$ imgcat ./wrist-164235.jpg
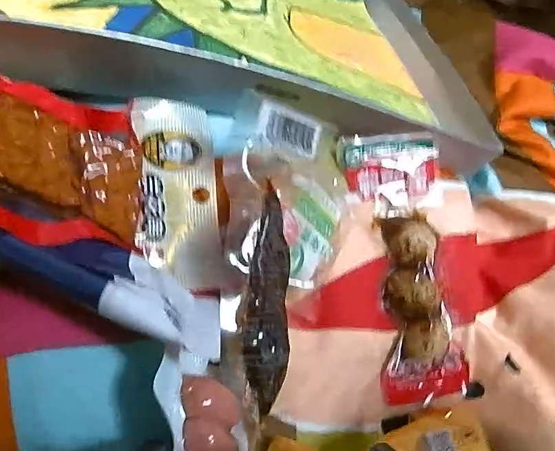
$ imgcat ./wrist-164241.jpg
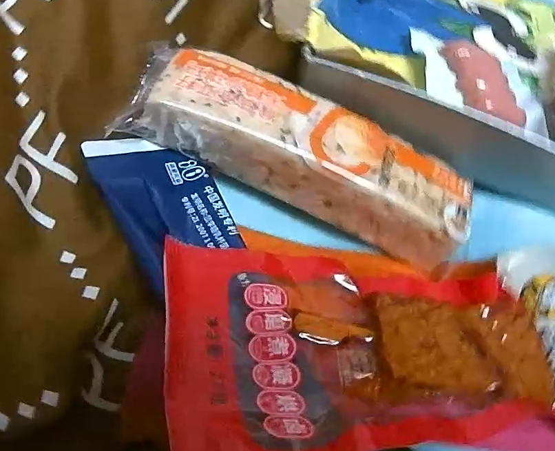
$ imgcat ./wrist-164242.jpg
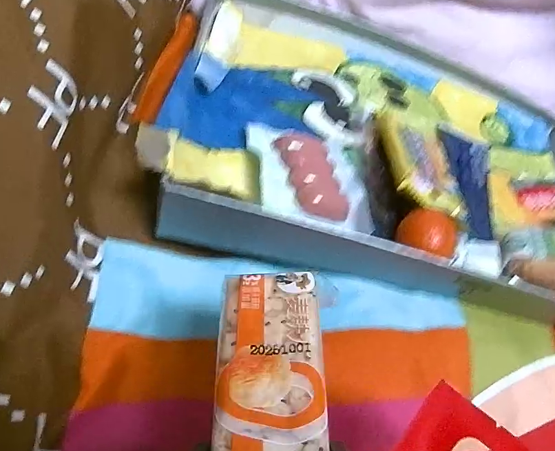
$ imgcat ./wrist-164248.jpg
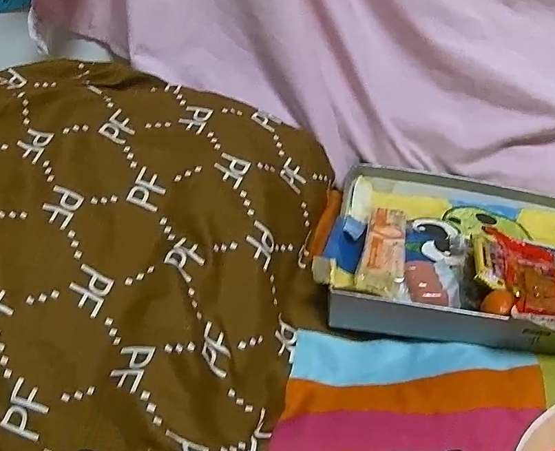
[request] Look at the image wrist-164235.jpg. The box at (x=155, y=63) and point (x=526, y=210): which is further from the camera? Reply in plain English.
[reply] Point (x=526, y=210) is the more distant one.
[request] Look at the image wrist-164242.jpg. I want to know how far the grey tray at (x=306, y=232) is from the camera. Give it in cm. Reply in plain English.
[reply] Looks like 24.2 cm.
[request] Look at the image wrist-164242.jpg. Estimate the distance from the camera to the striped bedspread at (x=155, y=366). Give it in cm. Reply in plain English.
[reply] It's roughly 21.9 cm from the lens.
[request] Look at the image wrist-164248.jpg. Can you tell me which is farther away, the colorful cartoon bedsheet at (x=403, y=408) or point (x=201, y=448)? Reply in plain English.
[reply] Probably the colorful cartoon bedsheet at (x=403, y=408).
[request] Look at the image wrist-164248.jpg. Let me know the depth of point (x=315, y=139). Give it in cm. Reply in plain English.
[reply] Estimated at 52.9 cm.
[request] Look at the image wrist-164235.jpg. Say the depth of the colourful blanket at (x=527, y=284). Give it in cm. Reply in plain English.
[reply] Its depth is about 32.9 cm.
